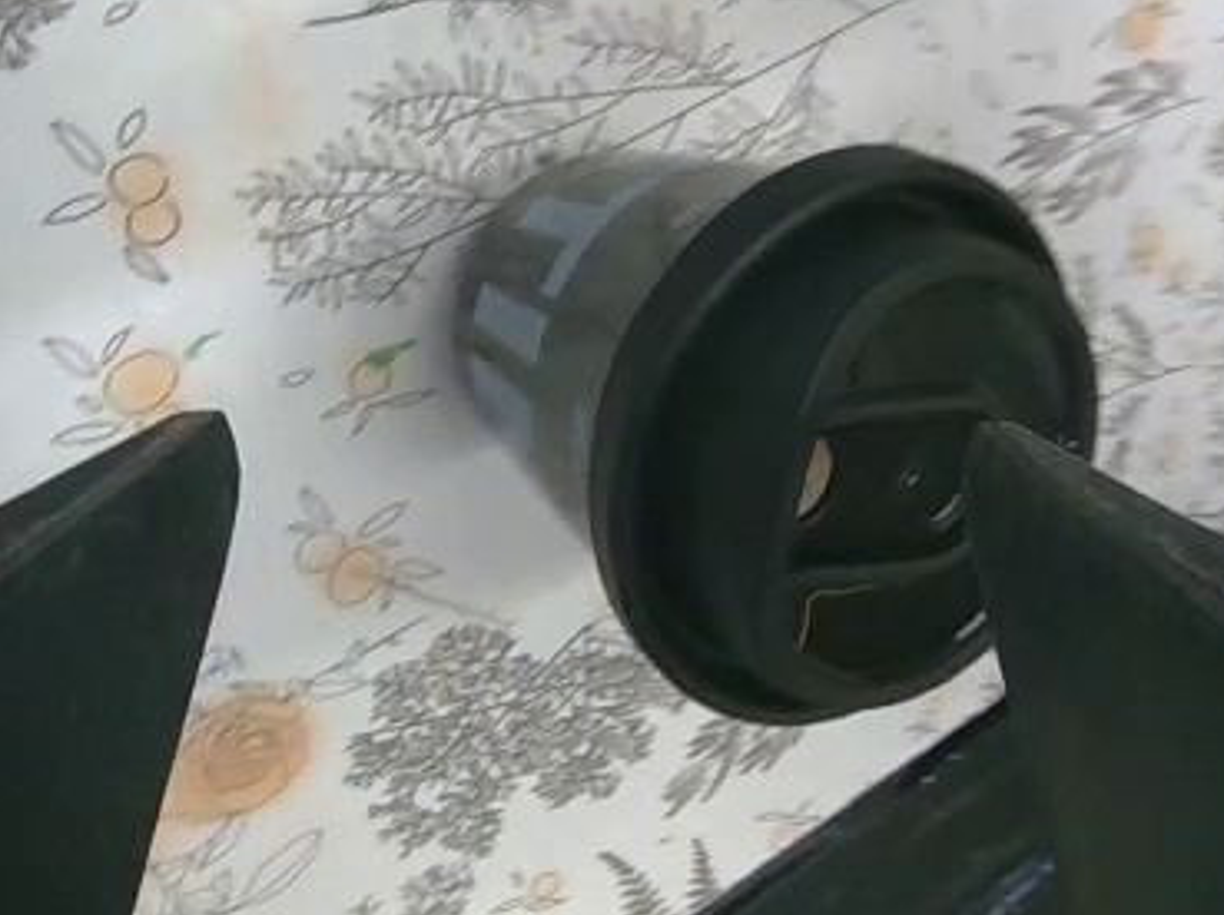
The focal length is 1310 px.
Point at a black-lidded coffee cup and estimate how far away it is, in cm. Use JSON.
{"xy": [741, 366], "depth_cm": 17.0}
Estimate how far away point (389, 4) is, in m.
0.239
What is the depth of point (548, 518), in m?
0.285
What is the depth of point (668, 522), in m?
0.178
